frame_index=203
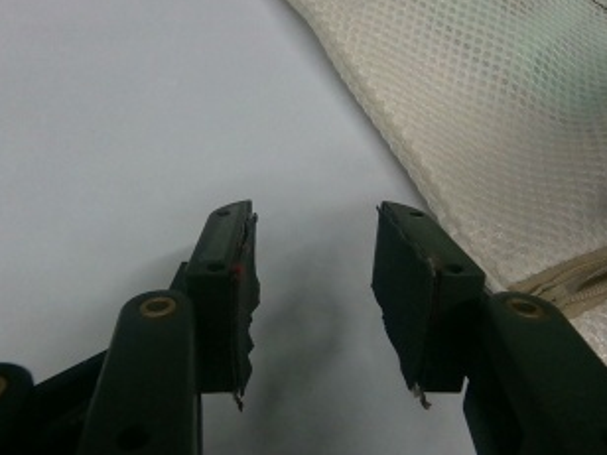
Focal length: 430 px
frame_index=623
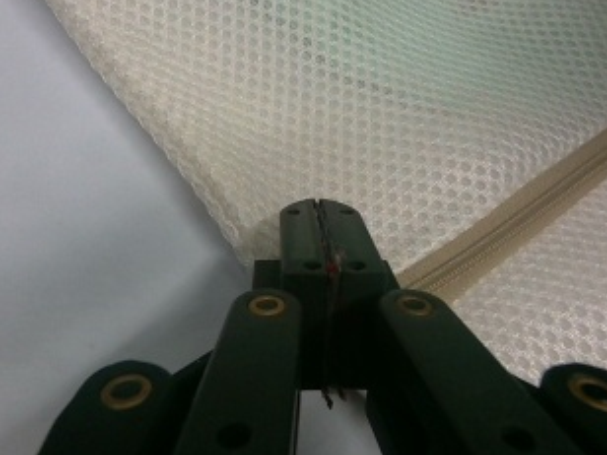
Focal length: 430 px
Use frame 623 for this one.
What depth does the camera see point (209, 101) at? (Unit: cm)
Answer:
Estimated at 12.7 cm.
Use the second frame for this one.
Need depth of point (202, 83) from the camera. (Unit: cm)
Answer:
It's 12.8 cm away.
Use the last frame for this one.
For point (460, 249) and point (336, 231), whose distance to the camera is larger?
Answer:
Point (460, 249) is further away.
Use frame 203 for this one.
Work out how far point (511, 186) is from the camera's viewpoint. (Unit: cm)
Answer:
Point (511, 186) sits about 15.5 cm away.
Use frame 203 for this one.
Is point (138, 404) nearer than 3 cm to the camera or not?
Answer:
Nope.
